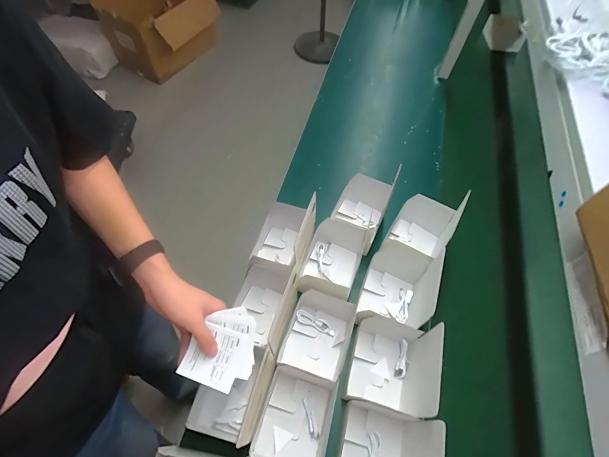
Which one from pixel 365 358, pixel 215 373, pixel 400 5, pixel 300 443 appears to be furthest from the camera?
pixel 400 5

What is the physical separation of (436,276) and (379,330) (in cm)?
16.5

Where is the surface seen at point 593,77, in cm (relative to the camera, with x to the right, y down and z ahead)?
(37.2, -19.4, 41.1)

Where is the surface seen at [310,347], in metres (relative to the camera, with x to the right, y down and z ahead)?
(0.014, 0.253, 0.680)

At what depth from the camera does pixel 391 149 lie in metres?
1.009

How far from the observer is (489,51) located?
1.355 m

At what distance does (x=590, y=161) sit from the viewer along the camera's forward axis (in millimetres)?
584

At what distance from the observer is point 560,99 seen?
50.2 cm

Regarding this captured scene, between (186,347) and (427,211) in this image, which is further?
(427,211)

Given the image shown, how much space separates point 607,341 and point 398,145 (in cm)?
81.6

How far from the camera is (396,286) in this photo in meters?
0.754

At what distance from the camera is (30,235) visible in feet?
0.964

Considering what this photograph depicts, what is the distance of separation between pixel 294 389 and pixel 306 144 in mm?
926

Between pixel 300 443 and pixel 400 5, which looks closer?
pixel 300 443

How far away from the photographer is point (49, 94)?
0.305 meters

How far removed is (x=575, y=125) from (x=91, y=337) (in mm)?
825

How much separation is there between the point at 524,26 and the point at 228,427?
58.92 inches

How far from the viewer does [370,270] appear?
30.86 inches

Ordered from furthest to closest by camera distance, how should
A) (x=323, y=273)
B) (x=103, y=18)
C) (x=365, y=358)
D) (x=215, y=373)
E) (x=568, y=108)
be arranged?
(x=103, y=18)
(x=323, y=273)
(x=365, y=358)
(x=568, y=108)
(x=215, y=373)

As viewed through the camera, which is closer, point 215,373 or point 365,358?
point 215,373

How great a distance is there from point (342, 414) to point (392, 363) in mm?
142

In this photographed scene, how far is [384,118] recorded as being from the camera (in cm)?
110.1

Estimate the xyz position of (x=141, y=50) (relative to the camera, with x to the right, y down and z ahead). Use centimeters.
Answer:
(-117.0, -128.0, 228.6)
